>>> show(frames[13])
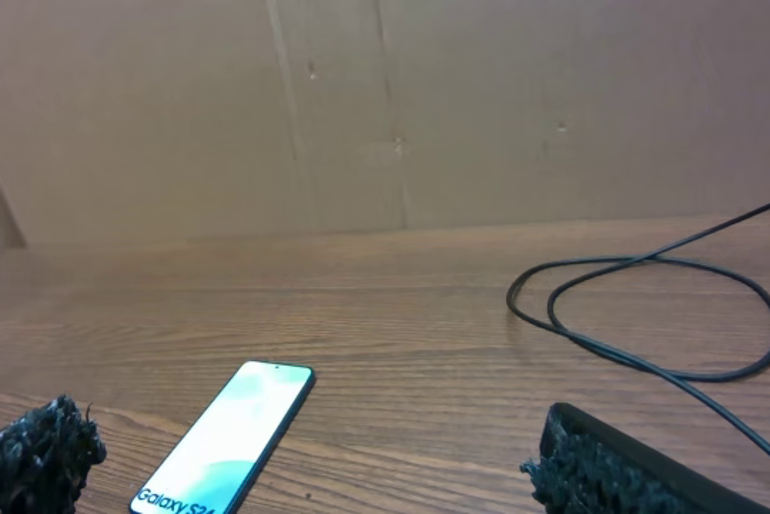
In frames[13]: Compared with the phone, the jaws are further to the right in the image.
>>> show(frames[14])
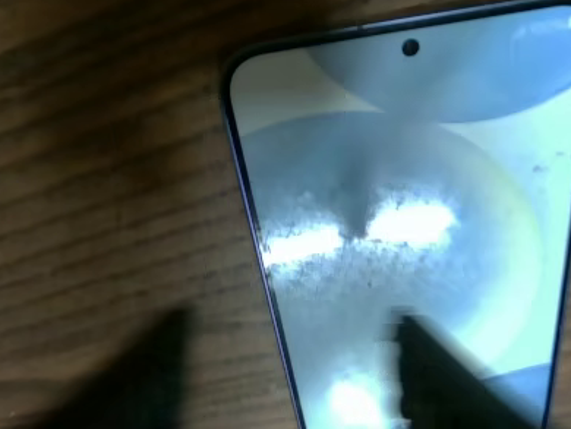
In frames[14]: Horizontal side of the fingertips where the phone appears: right
